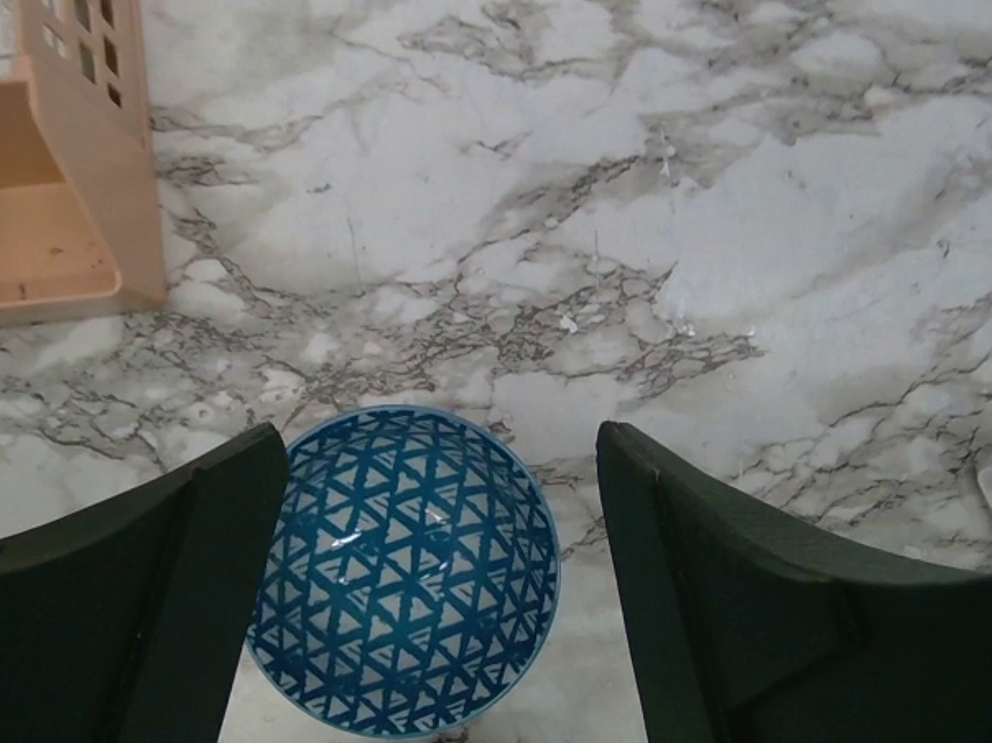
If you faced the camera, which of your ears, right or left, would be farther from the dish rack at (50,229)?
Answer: left
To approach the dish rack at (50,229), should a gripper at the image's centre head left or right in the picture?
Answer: left
